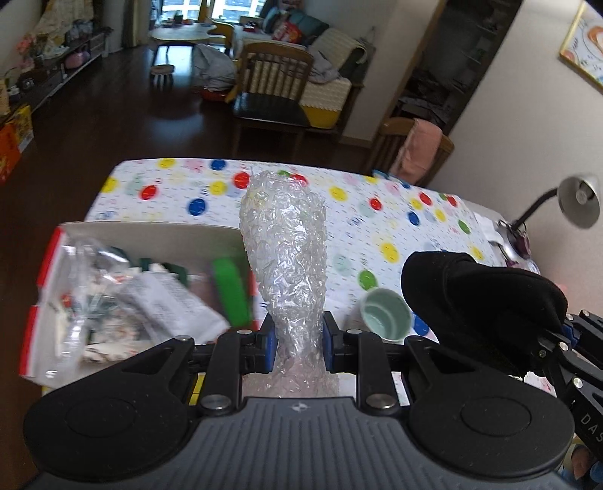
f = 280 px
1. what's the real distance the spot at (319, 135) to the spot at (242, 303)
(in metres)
About 2.105 m.
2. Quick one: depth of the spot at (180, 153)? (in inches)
About 65.3 in.
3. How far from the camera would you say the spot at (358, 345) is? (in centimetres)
About 9.2 cm.
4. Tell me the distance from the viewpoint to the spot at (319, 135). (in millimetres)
About 2143 mm.
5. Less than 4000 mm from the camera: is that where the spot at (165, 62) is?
Yes.
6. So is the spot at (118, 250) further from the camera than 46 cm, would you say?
No.
